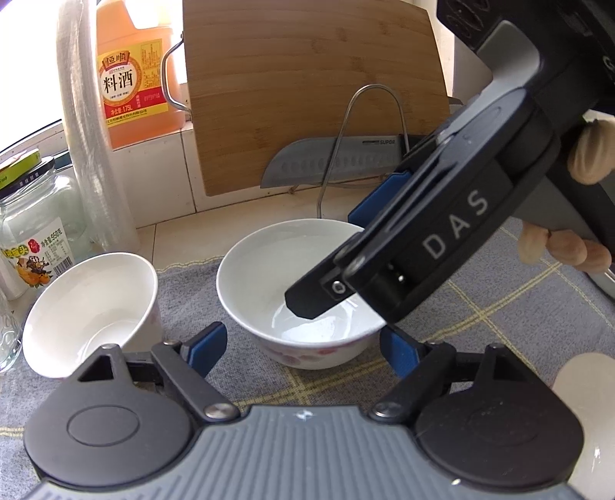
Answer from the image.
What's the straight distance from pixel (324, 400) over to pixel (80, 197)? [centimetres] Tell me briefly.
They're about 29.9 centimeters apart.
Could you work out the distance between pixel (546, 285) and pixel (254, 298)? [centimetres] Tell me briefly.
Roughly 28.6 centimeters in a straight line.
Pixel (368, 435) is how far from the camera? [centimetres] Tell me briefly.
Around 5.1 centimeters.
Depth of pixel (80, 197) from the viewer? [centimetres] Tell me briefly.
Roughly 23.0 centimeters.
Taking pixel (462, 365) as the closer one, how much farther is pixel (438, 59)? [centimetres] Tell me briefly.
24.0 centimeters behind.
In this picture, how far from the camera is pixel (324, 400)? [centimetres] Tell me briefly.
The depth is 15.3 centimeters.
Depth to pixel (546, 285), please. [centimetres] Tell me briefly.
I'd estimate 21.7 centimeters.
